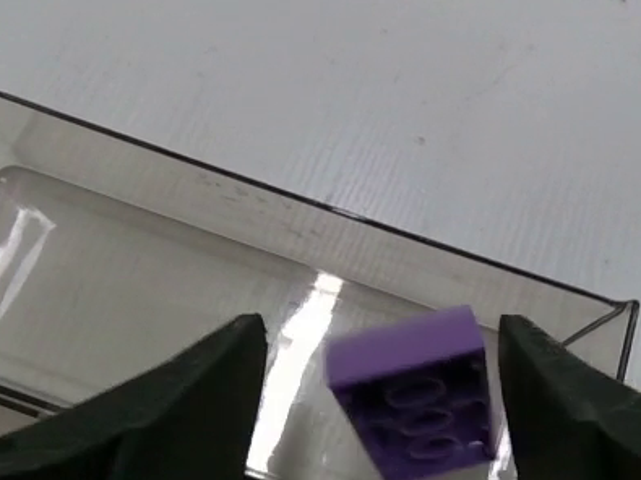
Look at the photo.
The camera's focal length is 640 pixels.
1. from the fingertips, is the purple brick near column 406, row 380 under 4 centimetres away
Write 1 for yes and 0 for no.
1
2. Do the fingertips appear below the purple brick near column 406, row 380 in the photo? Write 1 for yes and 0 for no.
0
